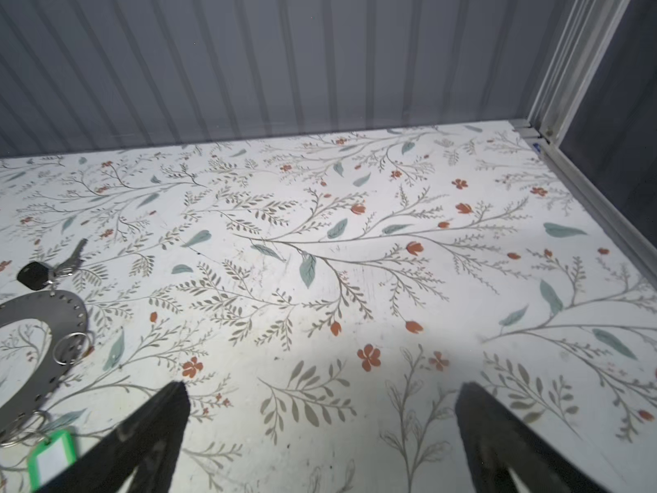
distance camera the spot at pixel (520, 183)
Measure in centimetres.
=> About 29.9 cm from the camera.
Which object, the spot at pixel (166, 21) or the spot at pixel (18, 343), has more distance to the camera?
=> The spot at pixel (166, 21), I'd say.
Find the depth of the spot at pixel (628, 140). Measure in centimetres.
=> It's about 30.2 cm away.
